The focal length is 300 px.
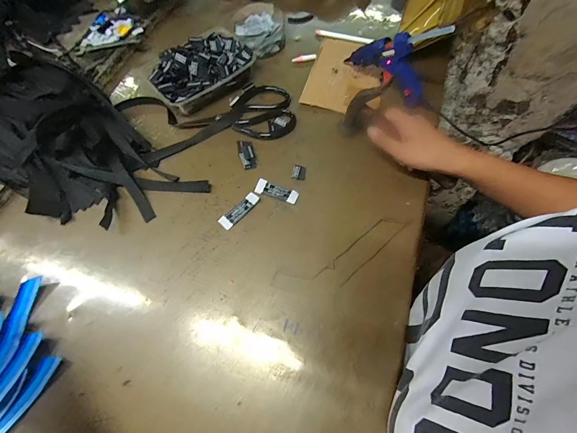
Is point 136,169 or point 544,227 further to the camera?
point 136,169

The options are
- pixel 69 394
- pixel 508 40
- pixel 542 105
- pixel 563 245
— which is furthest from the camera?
pixel 542 105

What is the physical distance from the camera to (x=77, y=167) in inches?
16.60

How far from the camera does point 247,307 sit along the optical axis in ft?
1.181

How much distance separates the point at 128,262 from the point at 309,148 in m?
0.304

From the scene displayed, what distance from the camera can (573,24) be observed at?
389 millimetres

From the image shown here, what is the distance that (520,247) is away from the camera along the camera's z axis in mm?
224

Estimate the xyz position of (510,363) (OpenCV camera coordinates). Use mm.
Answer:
(133, 88, 177)

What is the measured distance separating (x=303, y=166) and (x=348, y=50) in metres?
0.256

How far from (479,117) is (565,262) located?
45.6 centimetres

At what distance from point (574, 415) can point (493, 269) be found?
107 millimetres

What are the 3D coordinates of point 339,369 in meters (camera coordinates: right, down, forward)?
(0.058, 0.173, 0.335)

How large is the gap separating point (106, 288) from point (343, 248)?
31.0 centimetres

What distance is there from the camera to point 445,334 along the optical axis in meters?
0.239

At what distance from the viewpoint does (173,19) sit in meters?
0.604

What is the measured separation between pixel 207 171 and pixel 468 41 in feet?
1.647

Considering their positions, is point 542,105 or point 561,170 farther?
point 561,170

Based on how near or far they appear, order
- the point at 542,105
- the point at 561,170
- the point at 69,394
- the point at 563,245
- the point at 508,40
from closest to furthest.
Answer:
1. the point at 563,245
2. the point at 69,394
3. the point at 508,40
4. the point at 542,105
5. the point at 561,170

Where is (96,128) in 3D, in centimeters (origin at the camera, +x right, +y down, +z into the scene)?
(-28.7, -13.2, 44.4)

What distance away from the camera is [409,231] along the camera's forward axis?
39.0 cm

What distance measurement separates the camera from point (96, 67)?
52.0 centimetres

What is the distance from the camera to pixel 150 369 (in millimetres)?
334

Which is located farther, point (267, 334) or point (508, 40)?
point (508, 40)
